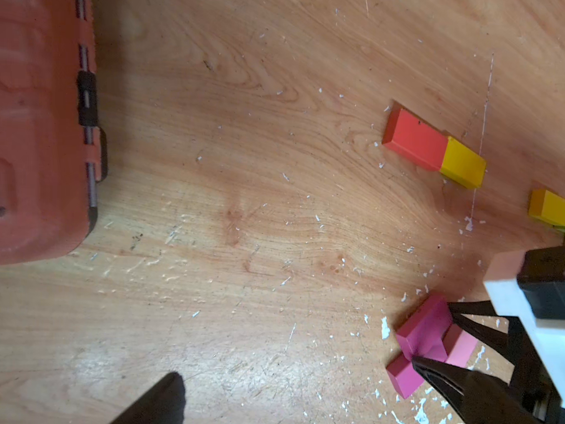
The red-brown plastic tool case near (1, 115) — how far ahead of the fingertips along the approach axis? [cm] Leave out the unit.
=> 4.9
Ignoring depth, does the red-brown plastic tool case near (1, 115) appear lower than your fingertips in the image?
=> Nope
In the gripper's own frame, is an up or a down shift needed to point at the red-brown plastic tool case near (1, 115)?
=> up
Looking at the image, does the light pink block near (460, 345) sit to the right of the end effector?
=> Yep
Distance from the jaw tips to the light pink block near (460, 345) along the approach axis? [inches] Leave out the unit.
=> 5.5
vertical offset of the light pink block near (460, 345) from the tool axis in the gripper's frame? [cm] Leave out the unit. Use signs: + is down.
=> 13.8
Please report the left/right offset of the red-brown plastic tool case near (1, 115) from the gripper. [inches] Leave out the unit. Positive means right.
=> -4.8
